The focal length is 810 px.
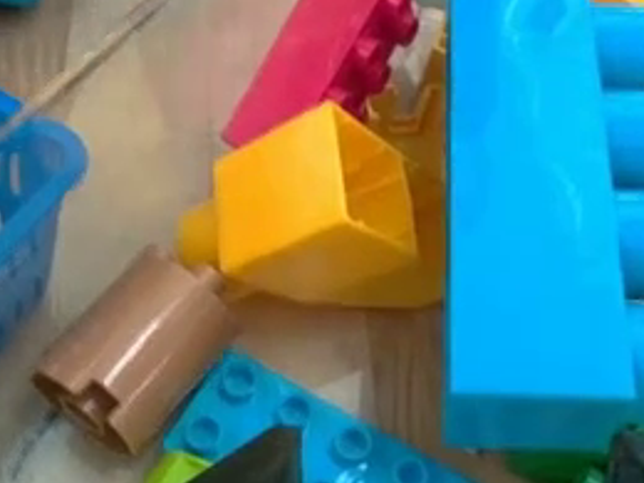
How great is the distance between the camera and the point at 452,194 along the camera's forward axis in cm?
18.6

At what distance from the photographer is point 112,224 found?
0.24 meters

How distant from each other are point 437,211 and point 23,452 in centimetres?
12.2

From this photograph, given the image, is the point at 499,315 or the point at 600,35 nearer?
the point at 499,315

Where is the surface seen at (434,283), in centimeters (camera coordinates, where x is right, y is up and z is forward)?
(3.0, -1.1, 21.2)

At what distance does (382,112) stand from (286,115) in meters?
0.03

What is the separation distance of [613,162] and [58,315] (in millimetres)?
150

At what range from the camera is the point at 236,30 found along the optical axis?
0.29 metres

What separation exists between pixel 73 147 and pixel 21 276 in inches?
1.32

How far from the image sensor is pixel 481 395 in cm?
15.9

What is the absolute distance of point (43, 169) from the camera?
18.5 centimetres

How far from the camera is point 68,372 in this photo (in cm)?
18.3

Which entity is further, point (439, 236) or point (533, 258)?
point (439, 236)

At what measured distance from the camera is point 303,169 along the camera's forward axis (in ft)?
0.63

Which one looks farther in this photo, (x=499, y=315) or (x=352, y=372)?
(x=352, y=372)

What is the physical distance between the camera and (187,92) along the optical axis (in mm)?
268

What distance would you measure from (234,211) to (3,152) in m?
0.05

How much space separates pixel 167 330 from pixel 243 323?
0.04 meters

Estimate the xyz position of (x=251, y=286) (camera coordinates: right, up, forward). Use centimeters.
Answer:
(-1.7, -1.2, 20.5)

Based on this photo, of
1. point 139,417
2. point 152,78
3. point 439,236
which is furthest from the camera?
point 152,78

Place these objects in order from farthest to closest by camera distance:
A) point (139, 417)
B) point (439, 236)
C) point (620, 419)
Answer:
1. point (439, 236)
2. point (139, 417)
3. point (620, 419)

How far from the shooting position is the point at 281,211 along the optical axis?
19.2 centimetres

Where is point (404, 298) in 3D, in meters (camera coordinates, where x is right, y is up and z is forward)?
(0.023, -0.016, 0.218)
